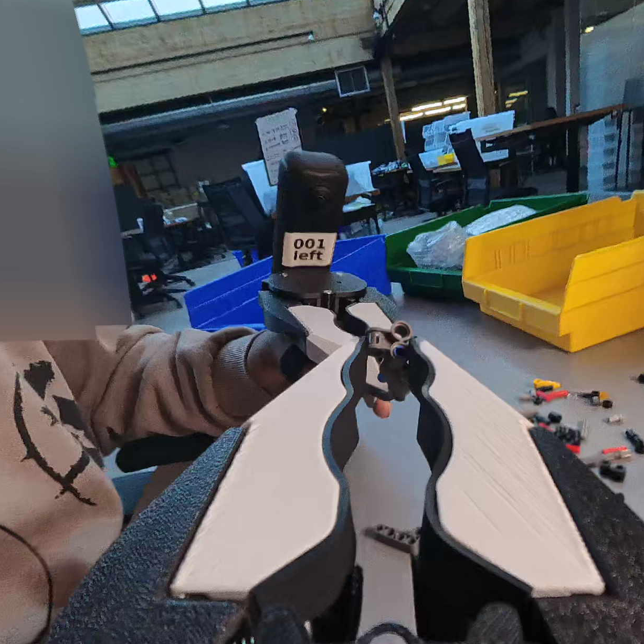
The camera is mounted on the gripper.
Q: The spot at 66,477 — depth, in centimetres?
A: 29.5 cm
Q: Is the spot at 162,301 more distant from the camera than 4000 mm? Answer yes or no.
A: yes
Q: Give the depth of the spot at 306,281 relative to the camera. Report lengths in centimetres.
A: 32.4 cm
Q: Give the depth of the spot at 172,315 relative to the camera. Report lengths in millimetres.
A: 4570 mm
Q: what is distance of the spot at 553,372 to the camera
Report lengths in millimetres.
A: 373 mm
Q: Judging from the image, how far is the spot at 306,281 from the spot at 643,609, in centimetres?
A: 28.9 cm
